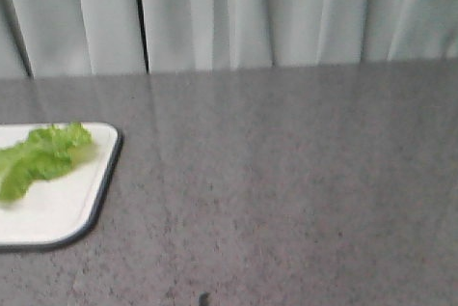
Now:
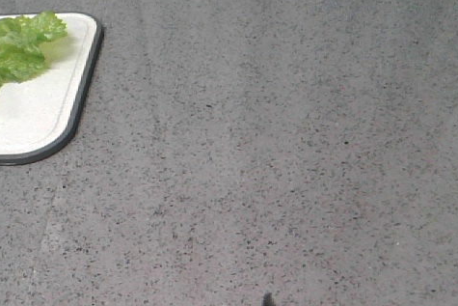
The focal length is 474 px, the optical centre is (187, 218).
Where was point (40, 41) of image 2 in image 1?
[67, 147]
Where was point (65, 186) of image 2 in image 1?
[84, 271]
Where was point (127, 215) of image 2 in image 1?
[140, 297]
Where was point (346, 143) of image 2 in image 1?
[340, 234]
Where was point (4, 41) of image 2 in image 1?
[36, 147]
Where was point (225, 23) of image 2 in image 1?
[229, 132]
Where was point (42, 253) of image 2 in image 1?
out of view
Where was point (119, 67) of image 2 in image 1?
[136, 168]
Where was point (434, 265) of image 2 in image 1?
out of view
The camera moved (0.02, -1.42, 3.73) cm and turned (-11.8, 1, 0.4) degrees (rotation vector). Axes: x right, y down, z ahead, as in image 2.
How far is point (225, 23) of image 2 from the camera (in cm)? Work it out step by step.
Same point in image 1: (229, 132)
Lens distortion: small
With the camera's turn undone = (229, 132) rotated by (11.8, -1, -0.4) degrees = (222, 26)
Shift in x = 222 - 225 = -3 px, too small to triangulate
Depth ≈ 53.1 cm
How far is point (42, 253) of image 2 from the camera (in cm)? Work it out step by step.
Same point in image 1: out of view, so can't triangulate
Depth ≈ 34.1 cm
